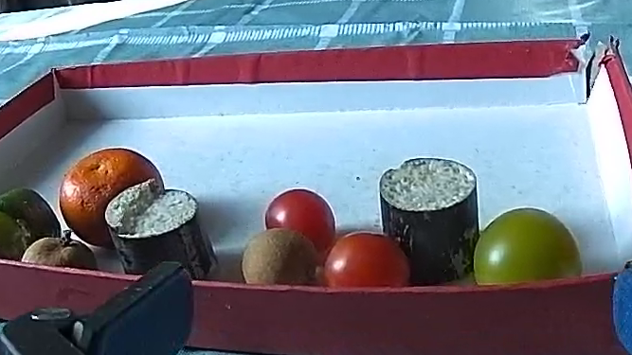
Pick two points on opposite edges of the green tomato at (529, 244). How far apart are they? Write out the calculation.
Actual size ~ 3.2 cm
Edges: (475, 249), (575, 241)
Size in the image = sqrt((575 - 475)**2 + (249 - 241)**2) = 100 px
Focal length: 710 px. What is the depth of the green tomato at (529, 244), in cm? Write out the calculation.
Depth = focal length * actual size / size in the image = 710 * 3.2 / 100 = 22.7 cm
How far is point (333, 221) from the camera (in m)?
0.264
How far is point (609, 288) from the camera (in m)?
0.186
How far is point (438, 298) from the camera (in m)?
0.192
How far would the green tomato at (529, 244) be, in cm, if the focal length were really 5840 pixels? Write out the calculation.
Depth = focal length * actual size / size in the image = 5840 * 3.2 / 100 = 186.9 cm
